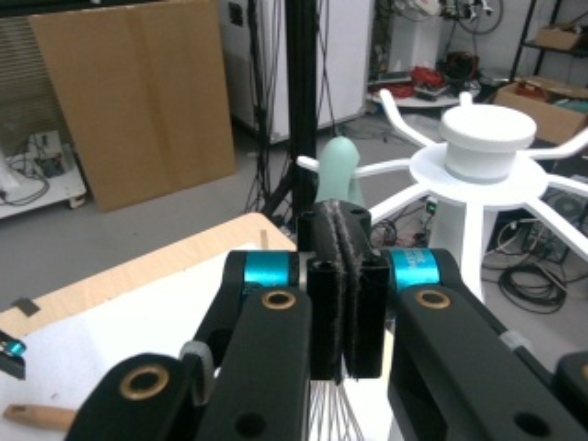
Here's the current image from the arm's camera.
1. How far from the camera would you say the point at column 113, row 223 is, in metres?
About 1.881 m from the camera.
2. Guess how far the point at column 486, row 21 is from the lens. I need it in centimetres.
288.0 cm.
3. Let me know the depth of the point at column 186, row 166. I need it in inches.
Its depth is about 81.3 in.
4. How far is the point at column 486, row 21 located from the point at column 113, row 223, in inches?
It comes to 112.4 in.
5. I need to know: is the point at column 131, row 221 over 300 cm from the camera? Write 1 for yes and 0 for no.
0
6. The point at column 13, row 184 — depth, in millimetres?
Looks like 1988 mm.
